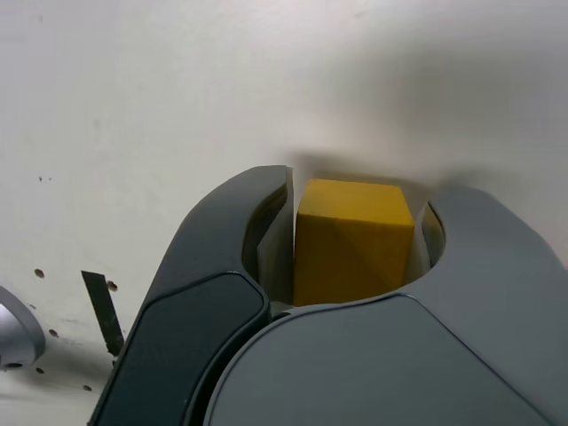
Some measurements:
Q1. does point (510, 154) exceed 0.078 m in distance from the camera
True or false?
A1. true

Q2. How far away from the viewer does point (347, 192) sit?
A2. 13.5 cm

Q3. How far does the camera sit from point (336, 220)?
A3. 11.4 cm

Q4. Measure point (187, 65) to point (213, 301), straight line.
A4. 13.0 cm

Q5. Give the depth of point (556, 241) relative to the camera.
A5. 16.0 cm

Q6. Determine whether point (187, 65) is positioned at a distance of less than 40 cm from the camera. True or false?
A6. true

